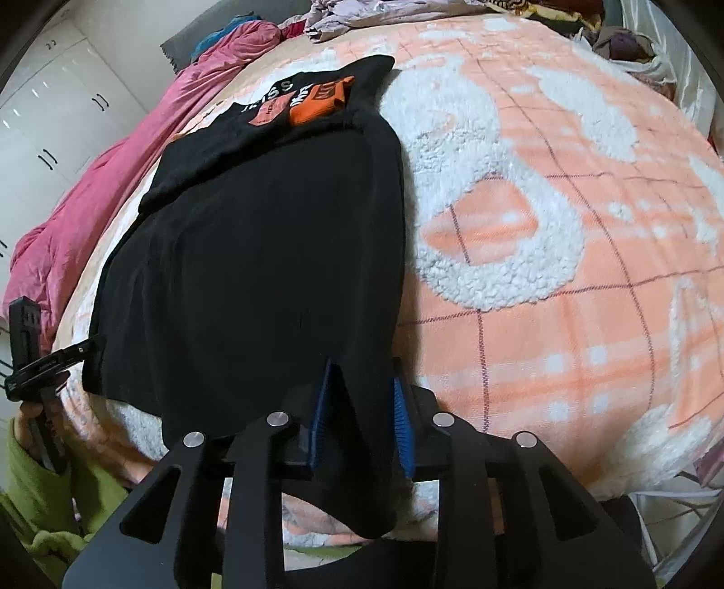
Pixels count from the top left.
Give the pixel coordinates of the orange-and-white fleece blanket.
[543, 226]

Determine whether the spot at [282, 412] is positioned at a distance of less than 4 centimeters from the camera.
nope

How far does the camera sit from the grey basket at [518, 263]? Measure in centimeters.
I can't spot any grey basket.

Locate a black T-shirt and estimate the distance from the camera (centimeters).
[271, 249], 15.8 centimeters

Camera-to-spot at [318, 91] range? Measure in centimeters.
approx. 23.7 centimeters

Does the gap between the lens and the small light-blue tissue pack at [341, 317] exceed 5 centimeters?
There isn't a small light-blue tissue pack in this view.

